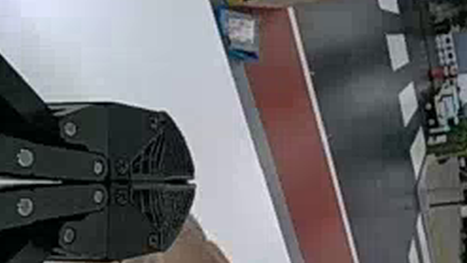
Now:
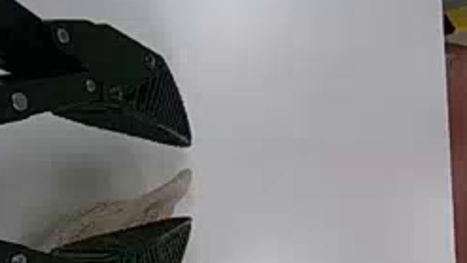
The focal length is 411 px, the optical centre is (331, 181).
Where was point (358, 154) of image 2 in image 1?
[155, 98]
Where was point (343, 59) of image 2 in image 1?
[123, 29]
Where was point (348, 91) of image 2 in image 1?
[135, 52]
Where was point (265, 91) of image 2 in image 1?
[64, 58]
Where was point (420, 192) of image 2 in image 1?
[217, 122]
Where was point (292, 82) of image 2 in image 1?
[84, 49]
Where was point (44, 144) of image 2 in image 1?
out of view
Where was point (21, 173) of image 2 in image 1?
out of view
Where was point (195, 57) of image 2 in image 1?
out of view
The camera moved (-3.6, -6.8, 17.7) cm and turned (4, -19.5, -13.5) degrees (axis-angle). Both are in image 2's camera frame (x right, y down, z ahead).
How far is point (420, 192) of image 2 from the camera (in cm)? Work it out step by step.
Match in image 1: (217, 122)
Lens distortion: small
Corrected for the turn = (217, 122) rotated by (-4, 19.5, 13.5) degrees = (372, 145)
Disparity in x = 372 − 420 = -48 px
Pixels from centre = 372 − 331 = 41 px
Depth = (focal length × move right − pixels from centre × move ahead) / disparity = (411 × (-3.6) − 41 × 17.7) / (-48) = (-1479.6 − 725.7) / (-48) = -2205.3 / (-48) = 45.9 cm
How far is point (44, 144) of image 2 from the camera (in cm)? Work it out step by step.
Match in image 1: out of view, so can't triangulate
Depth by eye ≈ 19.9 cm
